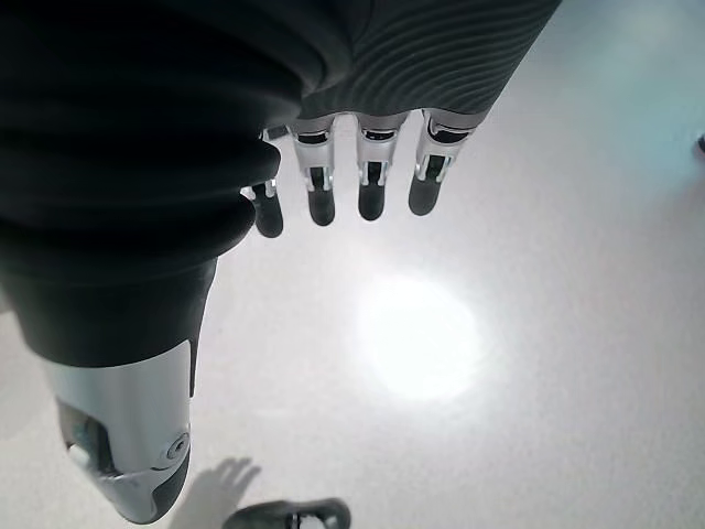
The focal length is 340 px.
what depth is point column 527, row 177 at About 67.8 cm from the camera.
what depth is point column 587, row 434 at About 53.5 cm from the camera.
what depth is point column 236, row 492 at About 53.0 cm from the camera.
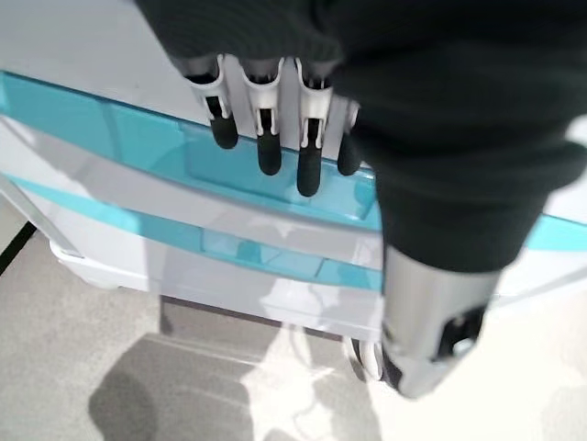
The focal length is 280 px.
what depth is point column 95, row 363 at About 47.7 cm from the camera.
what depth is point column 319, row 414 at About 50.1 cm from the camera.
what depth is point column 91, row 345 at About 48.9 cm from the camera.
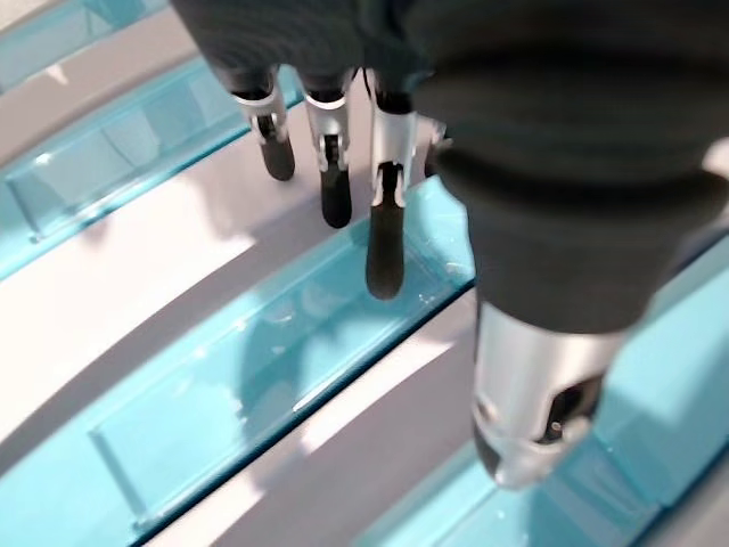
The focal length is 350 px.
what depth is point column 99, row 271 at About 15.9 cm from the camera.
what depth is point column 129, row 283 at About 15.7 cm from the camera.
what depth is point column 80, row 356 at About 14.7 cm from the camera.
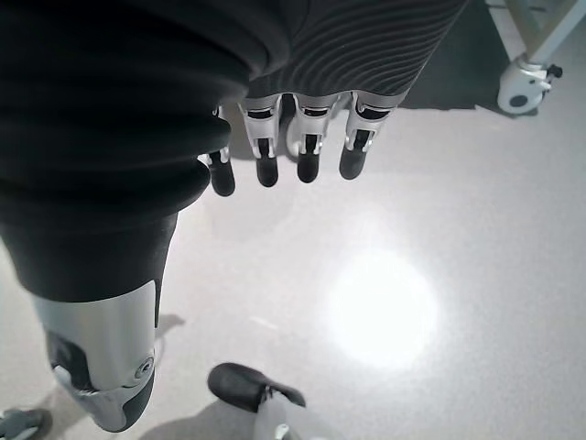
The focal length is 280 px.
what depth is point column 525, row 413 at About 51.4 cm from the camera.
what depth is point column 286, row 127 at About 71.7 cm from the camera.
what depth is point column 398, row 309 at About 58.1 cm from the camera.
